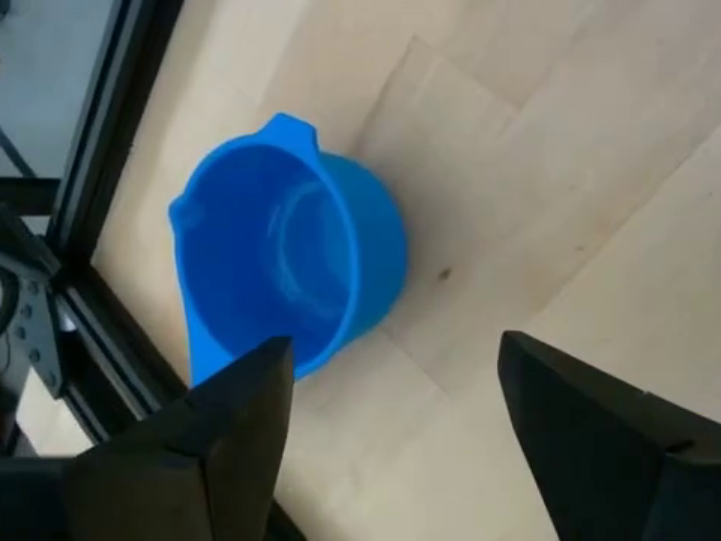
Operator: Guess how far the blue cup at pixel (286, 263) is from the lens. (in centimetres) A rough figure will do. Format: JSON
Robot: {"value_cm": 21}
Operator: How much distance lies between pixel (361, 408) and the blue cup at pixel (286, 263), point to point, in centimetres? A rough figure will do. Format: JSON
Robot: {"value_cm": 7}
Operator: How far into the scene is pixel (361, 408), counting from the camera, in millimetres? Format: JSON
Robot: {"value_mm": 202}
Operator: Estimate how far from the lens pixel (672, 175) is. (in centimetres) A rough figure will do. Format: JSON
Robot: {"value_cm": 14}
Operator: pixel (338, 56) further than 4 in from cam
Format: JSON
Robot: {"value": true}
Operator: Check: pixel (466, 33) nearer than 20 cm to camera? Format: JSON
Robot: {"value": true}
